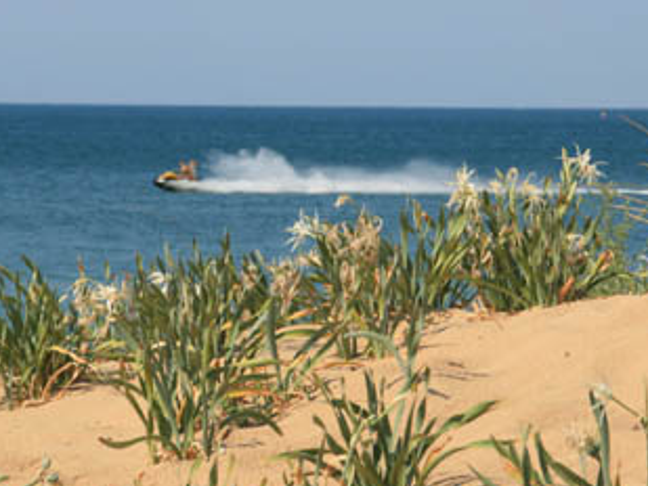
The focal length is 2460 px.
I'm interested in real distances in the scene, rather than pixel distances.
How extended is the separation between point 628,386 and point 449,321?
3643 millimetres

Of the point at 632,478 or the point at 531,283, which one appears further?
the point at 531,283

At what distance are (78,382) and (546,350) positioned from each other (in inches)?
123

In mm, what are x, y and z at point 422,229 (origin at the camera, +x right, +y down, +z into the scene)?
(535, -74, 13344)

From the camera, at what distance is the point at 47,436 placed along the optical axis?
1092cm

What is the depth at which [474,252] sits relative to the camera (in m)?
13.6

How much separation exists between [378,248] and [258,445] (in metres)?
3.06

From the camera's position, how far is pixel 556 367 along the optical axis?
10359mm

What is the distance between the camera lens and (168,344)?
1014 cm

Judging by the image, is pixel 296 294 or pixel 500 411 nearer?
pixel 500 411

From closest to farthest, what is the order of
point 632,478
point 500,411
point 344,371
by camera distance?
point 632,478, point 500,411, point 344,371

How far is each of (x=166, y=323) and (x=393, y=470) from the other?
8.52 ft

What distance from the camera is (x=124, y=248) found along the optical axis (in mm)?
54761

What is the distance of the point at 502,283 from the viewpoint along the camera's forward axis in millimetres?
13524

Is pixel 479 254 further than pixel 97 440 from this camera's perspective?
Yes

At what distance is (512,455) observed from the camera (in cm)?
694

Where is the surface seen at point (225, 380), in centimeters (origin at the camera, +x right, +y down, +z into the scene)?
(-40, 56, 1010)

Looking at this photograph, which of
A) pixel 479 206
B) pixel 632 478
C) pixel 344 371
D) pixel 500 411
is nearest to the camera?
pixel 632 478

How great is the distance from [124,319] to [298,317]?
1727mm

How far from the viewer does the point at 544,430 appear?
9.05m

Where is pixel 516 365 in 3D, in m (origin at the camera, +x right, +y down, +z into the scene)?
(0.85, 0.54, 10.75)

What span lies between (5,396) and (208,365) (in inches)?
105

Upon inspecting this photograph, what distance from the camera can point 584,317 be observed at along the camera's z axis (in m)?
11.6
